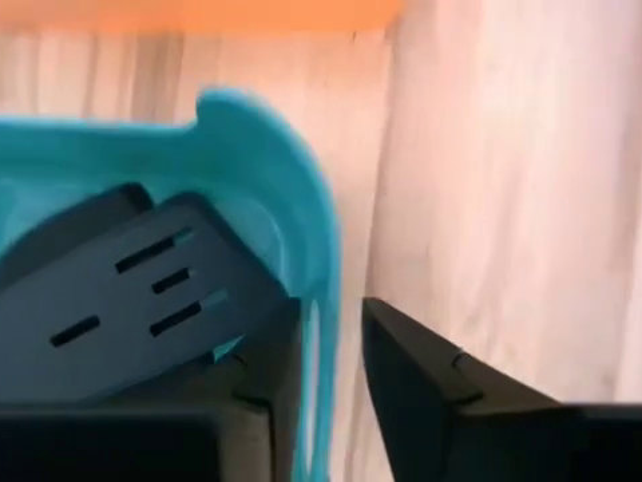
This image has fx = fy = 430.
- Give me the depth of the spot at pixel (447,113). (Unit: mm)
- About 237mm.
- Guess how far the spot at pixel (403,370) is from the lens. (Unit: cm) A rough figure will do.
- About 8cm.
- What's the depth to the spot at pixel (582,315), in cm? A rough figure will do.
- About 24cm.
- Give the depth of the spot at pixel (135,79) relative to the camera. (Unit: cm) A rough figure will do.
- About 23cm.
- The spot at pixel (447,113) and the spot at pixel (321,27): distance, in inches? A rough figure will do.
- About 3in.
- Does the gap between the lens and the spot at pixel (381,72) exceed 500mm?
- No.
